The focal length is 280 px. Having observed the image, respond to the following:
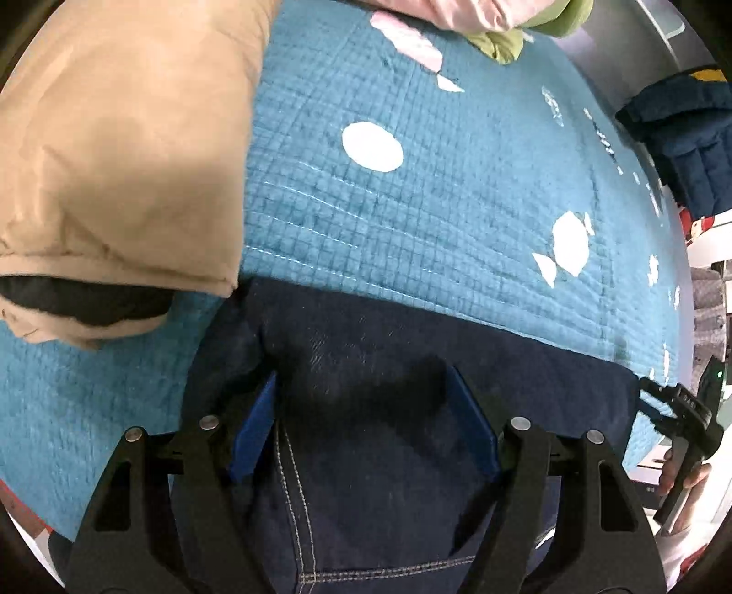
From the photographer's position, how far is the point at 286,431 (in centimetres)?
11.1

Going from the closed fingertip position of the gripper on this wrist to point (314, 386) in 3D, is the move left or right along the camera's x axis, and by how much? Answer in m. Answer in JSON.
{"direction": "left", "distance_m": 0.024}

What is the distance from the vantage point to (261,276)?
0.135 m

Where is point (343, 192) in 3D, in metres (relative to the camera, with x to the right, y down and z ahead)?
(-0.013, -0.060, 0.155)

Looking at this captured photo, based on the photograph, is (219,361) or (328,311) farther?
(328,311)

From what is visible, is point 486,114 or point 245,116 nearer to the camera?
point 245,116

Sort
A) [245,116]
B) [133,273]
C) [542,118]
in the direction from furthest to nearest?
[542,118] > [245,116] > [133,273]

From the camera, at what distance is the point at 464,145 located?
19.9 cm

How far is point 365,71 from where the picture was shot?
174 millimetres

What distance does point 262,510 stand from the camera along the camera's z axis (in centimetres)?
9.3

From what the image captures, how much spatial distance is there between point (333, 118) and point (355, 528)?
0.780ft

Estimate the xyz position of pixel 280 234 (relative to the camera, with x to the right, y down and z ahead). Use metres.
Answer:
(-0.045, -0.032, 0.140)

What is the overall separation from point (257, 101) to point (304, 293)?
13.3 centimetres

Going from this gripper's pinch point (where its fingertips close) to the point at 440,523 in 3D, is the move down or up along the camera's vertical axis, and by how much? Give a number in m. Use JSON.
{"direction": "down", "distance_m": 0.086}

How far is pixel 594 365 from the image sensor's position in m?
0.202

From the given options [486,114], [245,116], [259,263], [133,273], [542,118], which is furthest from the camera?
[542,118]

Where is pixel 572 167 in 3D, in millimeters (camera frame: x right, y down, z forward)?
(278, -173, 276)

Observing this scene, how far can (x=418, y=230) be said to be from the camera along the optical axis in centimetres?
16.9

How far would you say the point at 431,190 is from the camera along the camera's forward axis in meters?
0.178

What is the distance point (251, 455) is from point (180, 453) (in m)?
0.024

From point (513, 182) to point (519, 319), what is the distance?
12.4 cm

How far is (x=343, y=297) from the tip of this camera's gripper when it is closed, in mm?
38

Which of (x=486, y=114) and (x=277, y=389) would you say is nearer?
(x=277, y=389)

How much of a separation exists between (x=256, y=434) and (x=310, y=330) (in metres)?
0.058

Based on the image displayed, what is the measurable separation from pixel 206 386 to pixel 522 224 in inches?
9.91

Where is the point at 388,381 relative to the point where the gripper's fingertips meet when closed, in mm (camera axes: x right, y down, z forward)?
(11, 7, 3)

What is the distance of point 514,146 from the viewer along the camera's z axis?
0.227 metres
